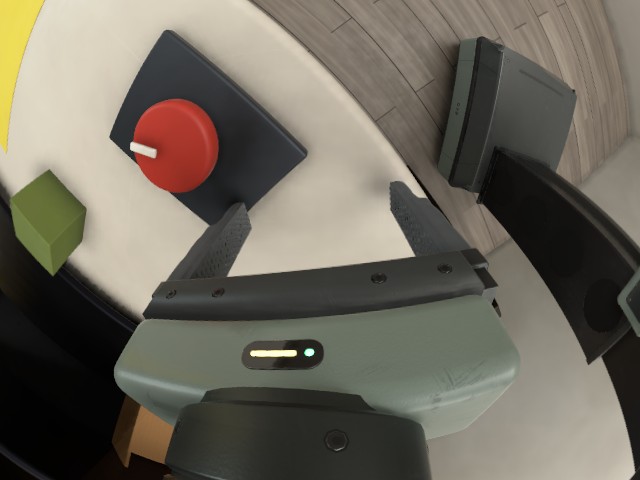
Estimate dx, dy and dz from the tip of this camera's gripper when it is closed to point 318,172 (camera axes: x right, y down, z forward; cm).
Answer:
(0.1, -2.6, 0.2)

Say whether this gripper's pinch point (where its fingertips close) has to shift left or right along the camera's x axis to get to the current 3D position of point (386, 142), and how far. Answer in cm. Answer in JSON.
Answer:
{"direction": "right", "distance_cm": 5.3}

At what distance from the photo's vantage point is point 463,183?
0.742 m

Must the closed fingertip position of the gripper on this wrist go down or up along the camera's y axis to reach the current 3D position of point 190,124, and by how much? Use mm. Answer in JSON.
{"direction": "up", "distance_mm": 41}

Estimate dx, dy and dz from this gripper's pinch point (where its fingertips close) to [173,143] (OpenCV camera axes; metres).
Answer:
(-0.088, -0.033, -0.060)

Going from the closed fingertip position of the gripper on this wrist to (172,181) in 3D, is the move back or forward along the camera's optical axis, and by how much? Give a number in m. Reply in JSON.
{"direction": "back", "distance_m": 0.044}

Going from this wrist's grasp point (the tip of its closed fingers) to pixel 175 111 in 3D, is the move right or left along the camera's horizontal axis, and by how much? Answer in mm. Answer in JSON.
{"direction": "left", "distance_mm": 82}

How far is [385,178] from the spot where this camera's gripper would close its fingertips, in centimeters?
5.9

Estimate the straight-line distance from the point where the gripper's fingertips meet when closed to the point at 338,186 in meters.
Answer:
0.025

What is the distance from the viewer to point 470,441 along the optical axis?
678 mm

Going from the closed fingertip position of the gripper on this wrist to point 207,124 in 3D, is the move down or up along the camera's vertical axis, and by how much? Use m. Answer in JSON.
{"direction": "up", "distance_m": 0.042}

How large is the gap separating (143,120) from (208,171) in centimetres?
5.8

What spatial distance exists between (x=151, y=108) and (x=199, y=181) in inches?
2.32

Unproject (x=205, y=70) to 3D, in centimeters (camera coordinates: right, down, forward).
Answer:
(-7.7, -11.4, 12.5)

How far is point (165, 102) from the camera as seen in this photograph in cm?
10.9

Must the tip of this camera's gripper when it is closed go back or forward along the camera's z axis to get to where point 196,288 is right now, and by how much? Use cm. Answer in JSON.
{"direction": "back", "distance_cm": 10.7}

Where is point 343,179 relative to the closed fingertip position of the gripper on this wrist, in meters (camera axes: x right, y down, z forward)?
(0.021, -0.022, 0.005)

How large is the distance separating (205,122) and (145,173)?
60mm

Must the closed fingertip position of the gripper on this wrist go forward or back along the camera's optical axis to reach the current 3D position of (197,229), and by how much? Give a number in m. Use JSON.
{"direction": "forward", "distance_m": 0.039}

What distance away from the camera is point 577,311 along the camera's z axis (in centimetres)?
30.2
